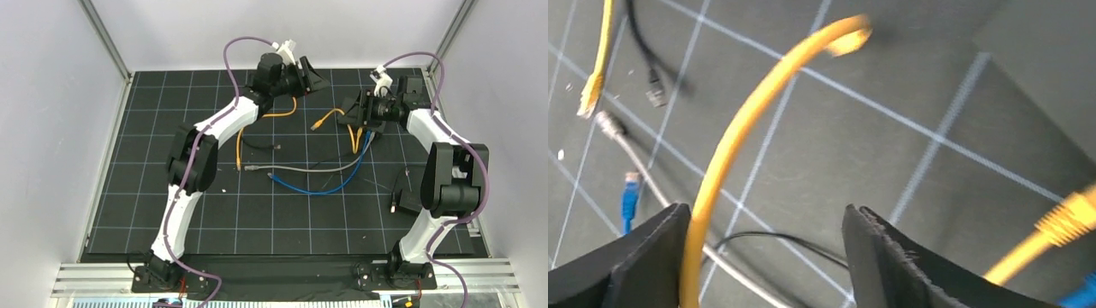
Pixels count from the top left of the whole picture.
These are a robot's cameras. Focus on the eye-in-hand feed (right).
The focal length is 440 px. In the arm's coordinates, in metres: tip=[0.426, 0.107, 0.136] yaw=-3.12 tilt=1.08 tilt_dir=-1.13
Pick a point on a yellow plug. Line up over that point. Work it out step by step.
Yellow plug: pixel (1077, 213)
Where the gripper would land: (902, 204)
Offset right in the picture: about 0.083 m
Offset up in the picture: about -0.001 m
Picture right, in the arm's axes = (cos(yaw), sin(yaw)) = (cos(-3.12), sin(-3.12)) = (-1.000, -0.022)
Picture up, in the arm's axes = (-sin(yaw), cos(yaw)) = (0.022, -1.000)
Move = offset right * picture right + offset up * picture up = 0.083 * (-1.000, -0.022) + (-0.001) * (0.022, -1.000) = (-0.083, -0.001) m
Goal = tip + move = (0.426, 0.107) + (-0.083, -0.001) = (0.343, 0.106) m
Length of the move = sqrt((-0.083)^2 + (-0.001)^2) = 0.083 m
Already lined up (within 0.02 m)? 0.083 >= 0.02, so no
